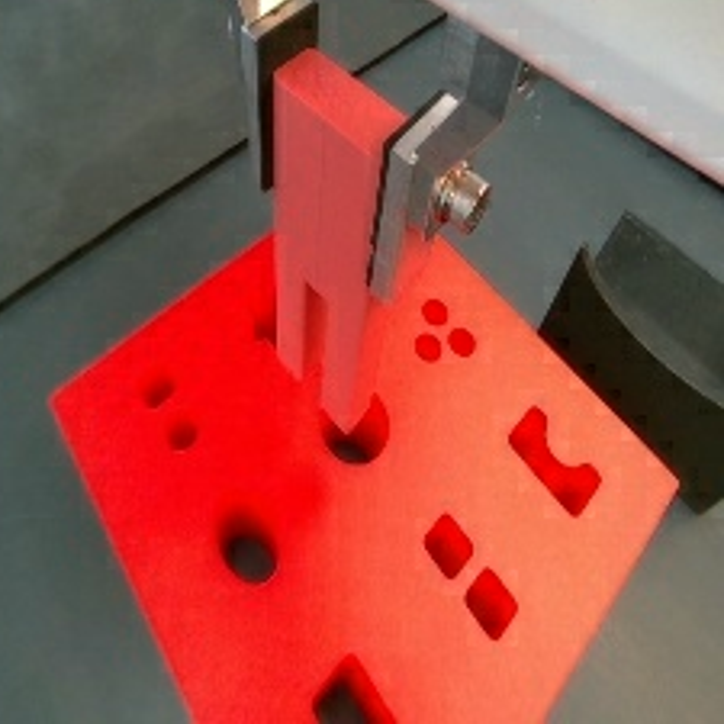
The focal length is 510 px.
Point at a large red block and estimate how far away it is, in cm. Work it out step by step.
Location: (455, 558)
Endpoints: (164, 658), (556, 360)
Span in pixels = √((556 - 164)² + (658 - 360)²) = 492 px
Physical span ≈ 22.8 cm
Depth = focal length × physical span / span in pixels = 510 × 22.8 / 492 = 23.6 cm
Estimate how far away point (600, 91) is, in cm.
6.7
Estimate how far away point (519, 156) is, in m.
0.435
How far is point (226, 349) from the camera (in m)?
0.276
